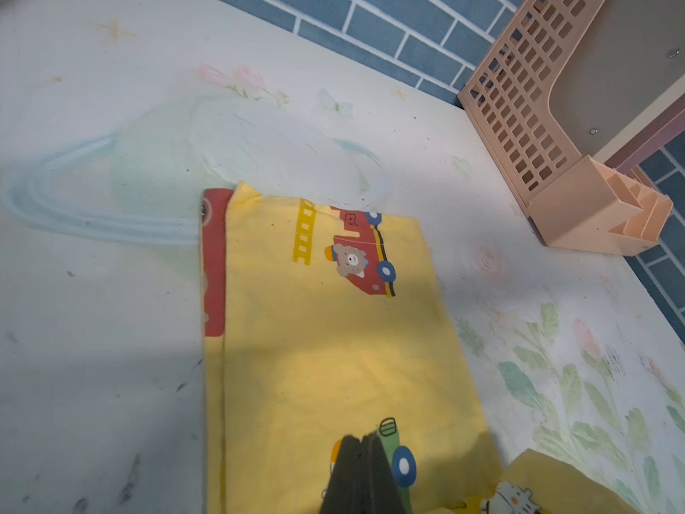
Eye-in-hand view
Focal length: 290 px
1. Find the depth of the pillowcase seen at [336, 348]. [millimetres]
~177mm.
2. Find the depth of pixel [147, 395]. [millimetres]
~136mm.
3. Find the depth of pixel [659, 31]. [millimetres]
~299mm.
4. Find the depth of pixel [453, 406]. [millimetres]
~189mm.
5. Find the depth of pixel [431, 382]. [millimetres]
~193mm.
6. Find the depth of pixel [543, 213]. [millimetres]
~375mm.
